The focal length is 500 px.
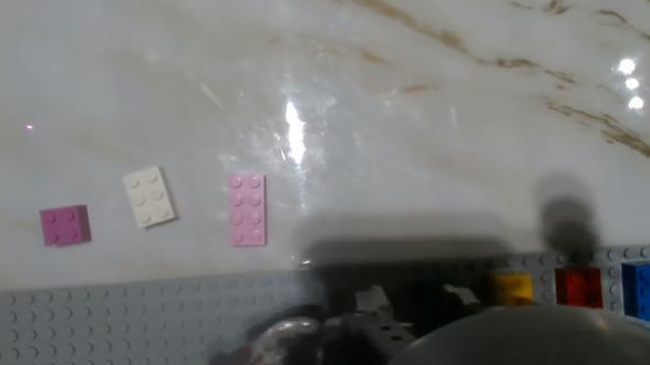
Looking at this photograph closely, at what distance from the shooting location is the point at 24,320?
8.63 inches

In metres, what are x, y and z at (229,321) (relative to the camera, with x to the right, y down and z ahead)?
(-0.043, 0.062, 0.224)

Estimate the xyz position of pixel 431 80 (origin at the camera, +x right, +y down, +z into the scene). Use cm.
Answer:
(4.9, -4.8, 23.4)

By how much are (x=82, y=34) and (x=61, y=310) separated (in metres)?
0.123

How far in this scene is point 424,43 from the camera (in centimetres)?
23.4

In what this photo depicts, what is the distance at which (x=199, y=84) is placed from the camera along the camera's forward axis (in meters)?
0.229

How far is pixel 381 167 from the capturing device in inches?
9.13

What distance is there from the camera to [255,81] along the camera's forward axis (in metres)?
0.230

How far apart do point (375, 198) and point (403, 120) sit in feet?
0.127

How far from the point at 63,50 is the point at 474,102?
18.8 cm

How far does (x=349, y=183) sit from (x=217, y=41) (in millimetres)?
88

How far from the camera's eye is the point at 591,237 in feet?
0.773

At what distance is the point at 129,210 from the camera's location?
22.6 cm

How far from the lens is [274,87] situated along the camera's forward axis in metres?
0.230

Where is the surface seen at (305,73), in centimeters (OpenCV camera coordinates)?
(-0.9, -5.0, 23.1)

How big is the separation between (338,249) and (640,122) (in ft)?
0.509

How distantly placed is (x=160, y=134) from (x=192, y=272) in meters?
0.064

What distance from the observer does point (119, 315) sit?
22.2cm
